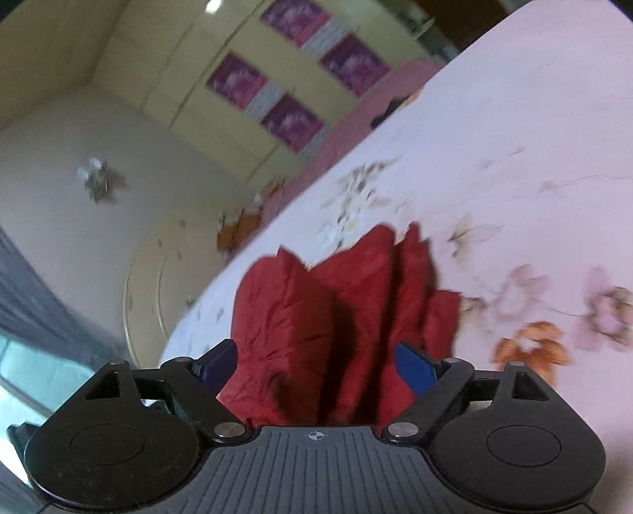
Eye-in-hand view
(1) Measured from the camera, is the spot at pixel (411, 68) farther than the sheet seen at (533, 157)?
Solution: Yes.
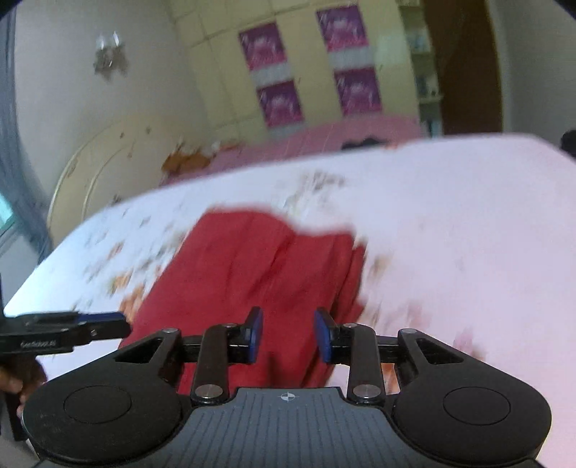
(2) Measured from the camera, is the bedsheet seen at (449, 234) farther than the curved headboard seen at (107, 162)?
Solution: No.
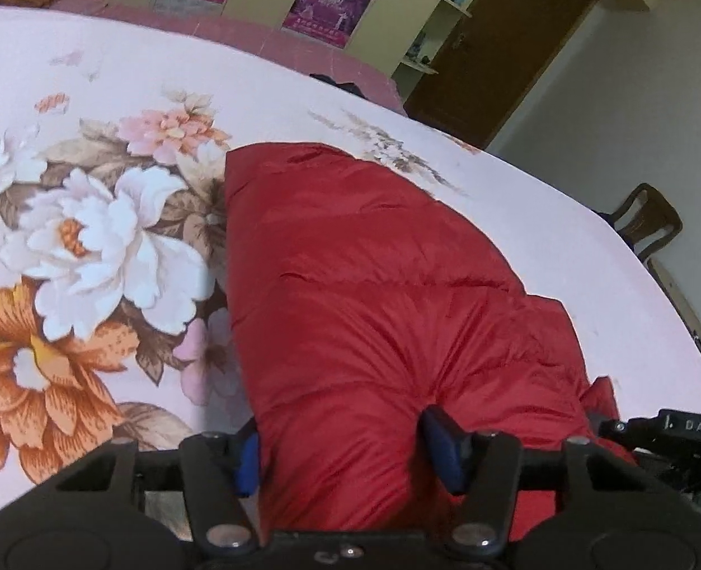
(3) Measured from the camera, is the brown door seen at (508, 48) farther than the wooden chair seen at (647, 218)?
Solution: Yes.
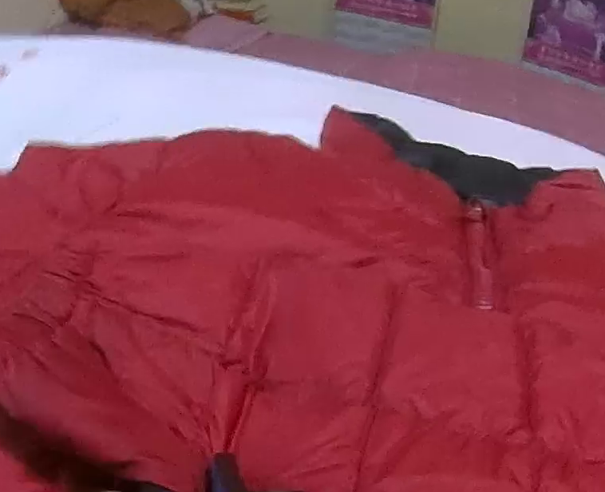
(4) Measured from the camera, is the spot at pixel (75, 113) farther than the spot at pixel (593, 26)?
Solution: No.
